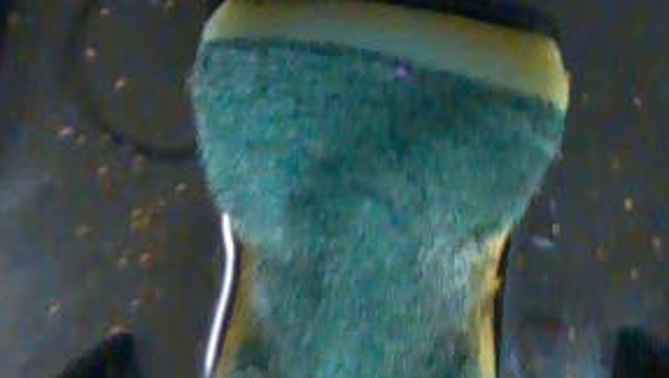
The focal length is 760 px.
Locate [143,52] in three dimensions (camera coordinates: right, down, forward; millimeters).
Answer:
(-35, -25, 141)

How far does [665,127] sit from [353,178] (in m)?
0.064

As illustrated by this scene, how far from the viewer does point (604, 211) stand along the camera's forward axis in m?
0.141

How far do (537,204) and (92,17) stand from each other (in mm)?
90

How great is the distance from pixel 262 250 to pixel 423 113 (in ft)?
0.109

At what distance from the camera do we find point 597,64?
13.2 centimetres

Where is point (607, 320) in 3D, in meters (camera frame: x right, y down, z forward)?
(0.053, 0.025, 0.148)

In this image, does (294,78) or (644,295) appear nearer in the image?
(294,78)

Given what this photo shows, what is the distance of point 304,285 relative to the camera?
0.385 ft

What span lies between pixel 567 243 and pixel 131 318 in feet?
0.286

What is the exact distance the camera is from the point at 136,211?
15.1cm

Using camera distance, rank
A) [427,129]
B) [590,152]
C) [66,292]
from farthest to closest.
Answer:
[66,292] > [590,152] > [427,129]

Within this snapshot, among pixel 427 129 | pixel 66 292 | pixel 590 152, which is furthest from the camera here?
pixel 66 292

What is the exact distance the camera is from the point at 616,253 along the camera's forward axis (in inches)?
5.64

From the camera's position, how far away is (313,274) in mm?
116

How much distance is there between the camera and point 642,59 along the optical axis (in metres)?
0.131

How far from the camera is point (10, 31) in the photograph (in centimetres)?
14.2

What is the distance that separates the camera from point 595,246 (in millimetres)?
143

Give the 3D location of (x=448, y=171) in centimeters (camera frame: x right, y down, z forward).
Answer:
(1.6, -0.3, 10.7)

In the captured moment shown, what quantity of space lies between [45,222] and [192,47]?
4.7cm

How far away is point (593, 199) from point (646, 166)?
0.038 ft

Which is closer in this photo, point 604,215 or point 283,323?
point 283,323
